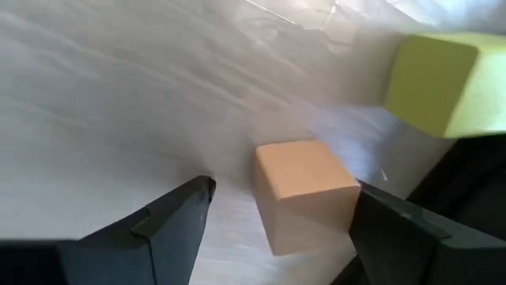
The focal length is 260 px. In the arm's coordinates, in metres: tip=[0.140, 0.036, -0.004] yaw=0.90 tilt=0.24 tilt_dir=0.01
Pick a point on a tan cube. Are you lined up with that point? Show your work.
Tan cube: pixel (304, 194)
Spot straight below the gripper: (277, 187)
Offset right in the picture ≈ 0.003 m
Offset up in the picture ≈ 0.016 m, after correcting for the viewing angle (in raw pixels, the point is below the landing spot)
Picture right, in the arm's axes = (cos(yaw), sin(yaw)) = (cos(0.90), sin(0.90)) = (0.622, 0.783)
Picture up, in the arm's axes = (-sin(yaw), cos(yaw)) = (-0.783, 0.622)
Move = offset right × picture right + offset up × picture up = 0.003 × (0.622, 0.783) + 0.016 × (-0.783, 0.622) = (-0.011, 0.012) m
Target = tip + move = (0.140, 0.036) + (-0.011, 0.012) = (0.129, 0.048) m
Distance to move = √((-0.011)² + 0.012²) = 0.016 m
Lined up (within 0.02 m)? 0.016 < 0.02, so yes
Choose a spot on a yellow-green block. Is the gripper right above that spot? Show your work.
Yellow-green block: pixel (443, 83)
Spot straight below the gripper: (277, 187)
Offset right in the picture ≈ 0.048 m
Offset up in the picture ≈ 0.047 m
Picture right, in the arm's axes = (cos(yaw), sin(yaw)) = (cos(0.90), sin(0.90)) = (0.622, 0.783)
Picture up, in the arm's axes = (-sin(yaw), cos(yaw)) = (-0.783, 0.622)
Move = offset right × picture right + offset up × picture up = 0.048 × (0.622, 0.783) + 0.047 × (-0.783, 0.622) = (-0.007, 0.067) m
Target = tip + move = (0.140, 0.036) + (-0.007, 0.067) = (0.133, 0.103) m
Distance to move = √((-0.007)² + 0.067²) = 0.067 m
Lined up (within 0.02 m)? 0.067 ≥ 0.02, so no
